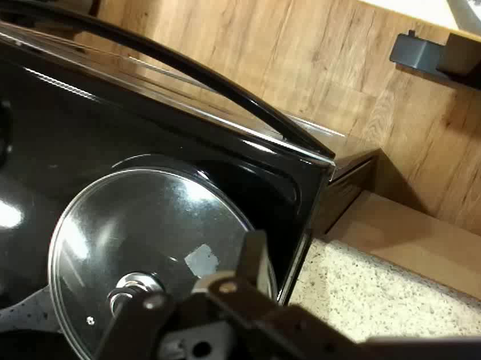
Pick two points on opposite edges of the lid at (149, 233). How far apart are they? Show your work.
True span ≈ 22.3 cm
Endpoints: (52, 299), (217, 189)
Span in the image = √((217 - 52)² + (299 - 189)²) = 198 px
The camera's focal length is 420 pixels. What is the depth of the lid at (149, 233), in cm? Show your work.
Depth = focal length × true span / span in the image = 420 × 22.3 / 198 = 47.3 cm
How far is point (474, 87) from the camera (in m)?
1.23
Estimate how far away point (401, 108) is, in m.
1.34
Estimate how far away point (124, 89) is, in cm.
47.1
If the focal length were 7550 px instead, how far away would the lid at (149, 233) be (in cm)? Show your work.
Depth = focal length × true span / span in the image = 7550 × 22.3 / 198 = 850.3 cm
